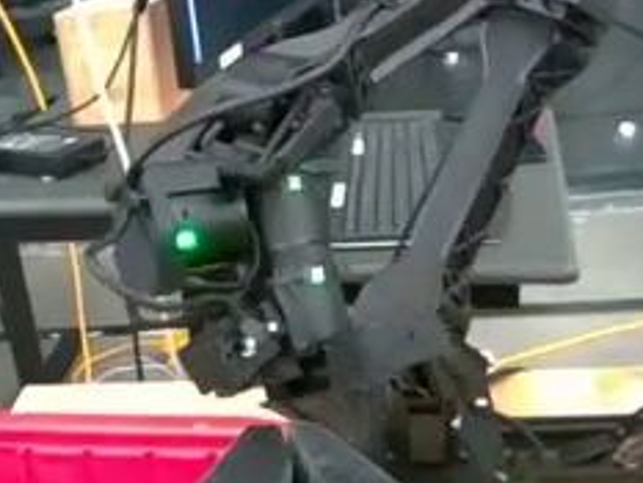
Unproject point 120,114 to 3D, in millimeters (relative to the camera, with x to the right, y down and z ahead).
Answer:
(-281, -176, 1231)

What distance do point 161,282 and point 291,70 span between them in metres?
0.149

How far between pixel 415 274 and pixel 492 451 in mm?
164

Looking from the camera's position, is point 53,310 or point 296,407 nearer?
point 296,407

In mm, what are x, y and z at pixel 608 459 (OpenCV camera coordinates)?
(219, 169, 713)

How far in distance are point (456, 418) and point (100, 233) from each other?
485 millimetres

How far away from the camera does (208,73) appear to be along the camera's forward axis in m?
0.893

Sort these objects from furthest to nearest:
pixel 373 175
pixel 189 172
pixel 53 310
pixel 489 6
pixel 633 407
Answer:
pixel 53 310 → pixel 373 175 → pixel 633 407 → pixel 489 6 → pixel 189 172

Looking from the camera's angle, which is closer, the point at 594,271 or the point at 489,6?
the point at 489,6

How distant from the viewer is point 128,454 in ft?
1.476

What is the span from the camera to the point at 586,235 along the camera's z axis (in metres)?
3.438

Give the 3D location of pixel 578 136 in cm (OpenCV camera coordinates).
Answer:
(101.4, -41.4, 380.6)

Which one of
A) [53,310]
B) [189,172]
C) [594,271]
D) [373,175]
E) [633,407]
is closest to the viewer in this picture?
[189,172]

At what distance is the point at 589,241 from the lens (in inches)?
133.20

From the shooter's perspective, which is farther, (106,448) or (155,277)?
(155,277)

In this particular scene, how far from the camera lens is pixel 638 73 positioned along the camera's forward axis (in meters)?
3.740

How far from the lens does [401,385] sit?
27.77 inches

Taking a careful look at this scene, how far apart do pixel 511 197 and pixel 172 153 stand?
678 mm

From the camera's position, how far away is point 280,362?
1.761 ft

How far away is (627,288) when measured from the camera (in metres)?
3.037

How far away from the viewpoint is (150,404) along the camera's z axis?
2.759 feet

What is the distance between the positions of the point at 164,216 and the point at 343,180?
2.152 feet

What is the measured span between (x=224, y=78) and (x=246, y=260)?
11.7cm
